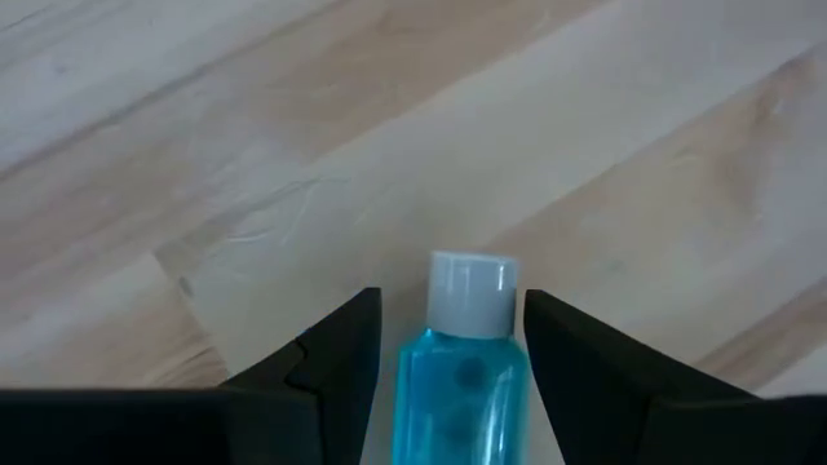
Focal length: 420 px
The separation between the fingertips and the grey-white cap measures 0.012 metres.
